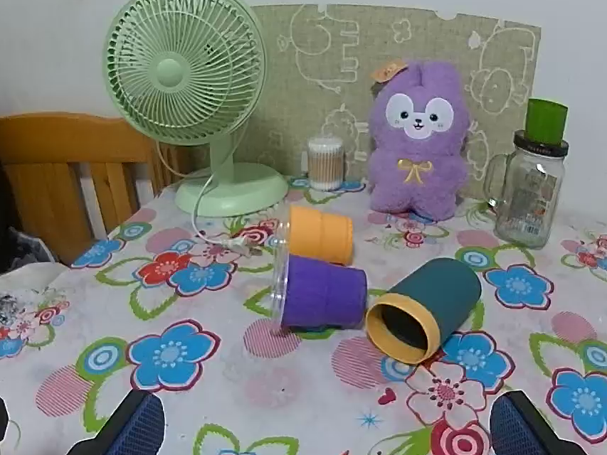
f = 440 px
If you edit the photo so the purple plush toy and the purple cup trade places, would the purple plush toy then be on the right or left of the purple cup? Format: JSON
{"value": "left"}
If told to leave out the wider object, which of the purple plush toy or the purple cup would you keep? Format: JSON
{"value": "the purple cup"}
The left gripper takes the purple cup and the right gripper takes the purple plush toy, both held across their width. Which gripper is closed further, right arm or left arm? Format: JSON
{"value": "left arm"}
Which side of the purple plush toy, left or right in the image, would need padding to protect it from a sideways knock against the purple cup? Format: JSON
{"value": "left"}
